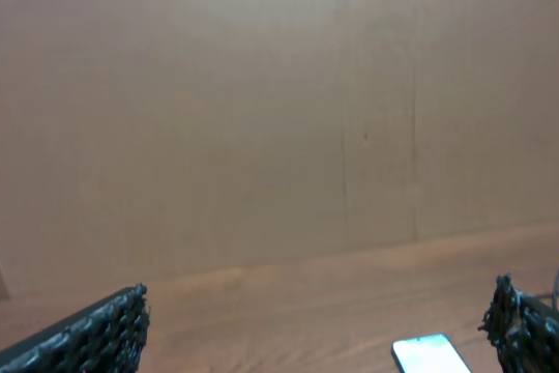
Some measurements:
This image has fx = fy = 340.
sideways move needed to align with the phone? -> right by 14.7 centimetres
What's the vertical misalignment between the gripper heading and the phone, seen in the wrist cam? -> down by 29.8 centimetres
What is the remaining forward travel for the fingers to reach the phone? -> around 21.3 centimetres
